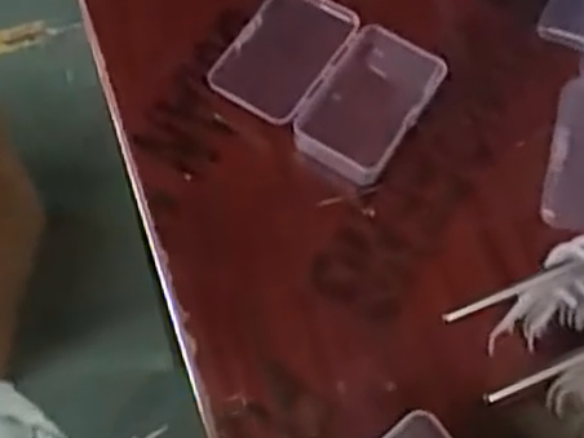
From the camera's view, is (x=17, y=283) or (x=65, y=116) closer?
(x=17, y=283)

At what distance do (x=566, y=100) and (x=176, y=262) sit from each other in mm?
231

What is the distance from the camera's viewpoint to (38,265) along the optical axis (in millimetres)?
1345

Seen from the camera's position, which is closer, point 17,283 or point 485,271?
point 485,271

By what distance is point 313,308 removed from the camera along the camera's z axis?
1.518ft

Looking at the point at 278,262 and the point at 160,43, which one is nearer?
the point at 278,262

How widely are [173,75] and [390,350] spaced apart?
20.4cm

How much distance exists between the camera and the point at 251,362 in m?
0.453

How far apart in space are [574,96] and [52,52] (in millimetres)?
1183

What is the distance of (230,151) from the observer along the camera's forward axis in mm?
497

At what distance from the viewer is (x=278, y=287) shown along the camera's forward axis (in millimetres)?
469

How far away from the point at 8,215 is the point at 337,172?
811 millimetres

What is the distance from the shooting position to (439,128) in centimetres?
50.2

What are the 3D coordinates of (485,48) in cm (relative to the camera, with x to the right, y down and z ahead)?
(11.4, -10.1, 54.5)

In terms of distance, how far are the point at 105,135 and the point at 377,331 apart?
3.689ft

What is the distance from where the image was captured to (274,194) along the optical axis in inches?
19.27

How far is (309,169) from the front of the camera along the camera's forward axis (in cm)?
49.2

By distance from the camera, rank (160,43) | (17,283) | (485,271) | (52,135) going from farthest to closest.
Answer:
(52,135)
(17,283)
(160,43)
(485,271)

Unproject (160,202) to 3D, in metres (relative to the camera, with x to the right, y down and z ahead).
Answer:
(-0.072, -0.009, 0.486)

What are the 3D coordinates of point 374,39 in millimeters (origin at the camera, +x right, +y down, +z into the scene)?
(46, -101, 511)

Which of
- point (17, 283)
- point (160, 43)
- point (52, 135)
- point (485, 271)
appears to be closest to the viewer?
point (485, 271)

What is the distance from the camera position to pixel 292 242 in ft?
1.572

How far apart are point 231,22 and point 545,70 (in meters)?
0.187
